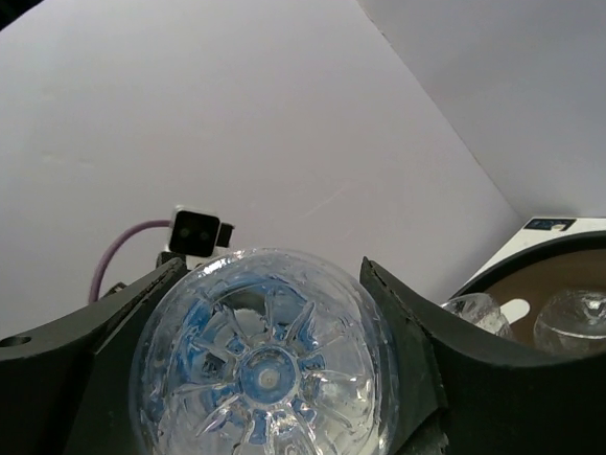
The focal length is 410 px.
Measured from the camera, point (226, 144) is 766 mm away.
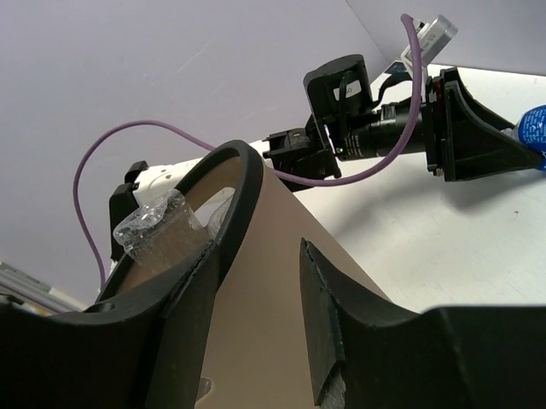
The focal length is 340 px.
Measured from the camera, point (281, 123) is 804 mm away.
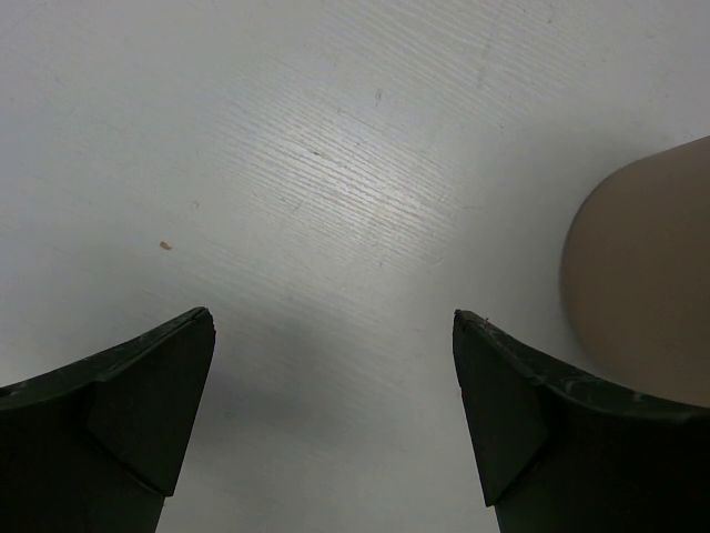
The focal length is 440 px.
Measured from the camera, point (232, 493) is 260 mm away.
